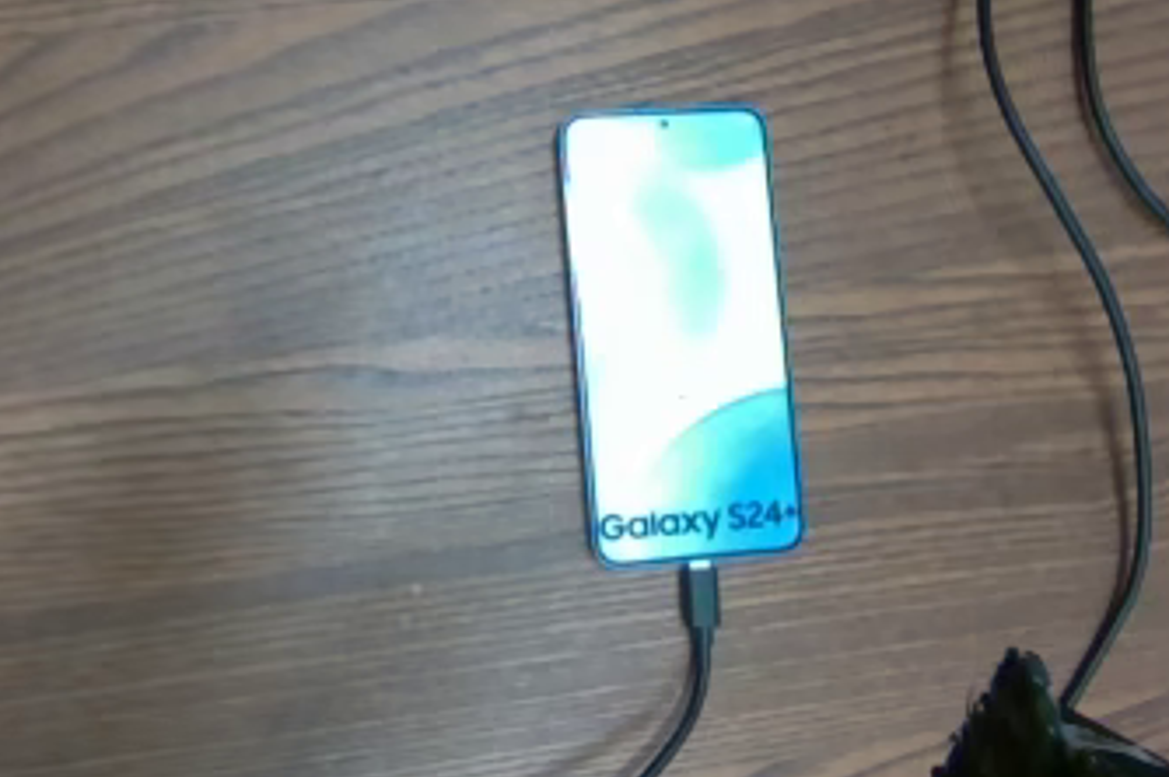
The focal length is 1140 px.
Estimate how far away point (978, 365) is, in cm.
41.8
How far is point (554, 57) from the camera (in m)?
0.409
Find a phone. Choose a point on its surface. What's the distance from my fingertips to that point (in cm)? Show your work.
Where the fingertips would meet: at (429, 744), depth ≈ 9.5 cm
Phone: at (666, 169), depth ≈ 40.1 cm
Forward = object depth − fingertip depth = 40.1 − 9.5 = 30.6 cm
Right of the fingertips ≈ 8.1 cm
Down from the fingertips ≈ -9.4 cm
Total distance = √(forward² + right² + down²) = √(30.6² + 8.1² + (-9.4)²) = 33.0 cm
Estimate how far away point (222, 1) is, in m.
0.397
